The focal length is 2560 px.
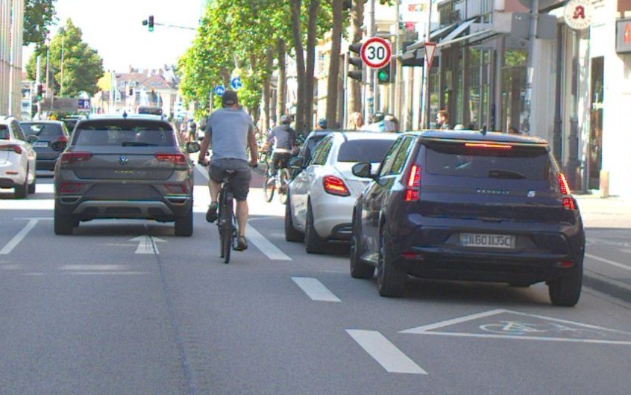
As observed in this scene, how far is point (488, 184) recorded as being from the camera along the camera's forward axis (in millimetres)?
22259

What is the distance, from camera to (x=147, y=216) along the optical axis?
31.8 m

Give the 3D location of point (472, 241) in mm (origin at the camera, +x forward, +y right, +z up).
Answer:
(22172, 1350, -379)

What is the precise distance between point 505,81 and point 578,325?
50.8 metres

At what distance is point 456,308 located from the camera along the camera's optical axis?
21.7m

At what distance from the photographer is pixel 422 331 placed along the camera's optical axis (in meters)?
19.0

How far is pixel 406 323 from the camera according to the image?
19750 millimetres

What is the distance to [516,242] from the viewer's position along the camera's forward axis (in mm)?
22195

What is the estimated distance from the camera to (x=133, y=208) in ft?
103

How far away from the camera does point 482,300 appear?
74.8 feet

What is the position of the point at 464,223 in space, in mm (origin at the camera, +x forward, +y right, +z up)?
(22089, 1280, -223)

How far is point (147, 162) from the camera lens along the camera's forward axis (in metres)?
31.4

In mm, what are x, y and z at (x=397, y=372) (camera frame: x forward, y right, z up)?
(15862, 504, -1076)
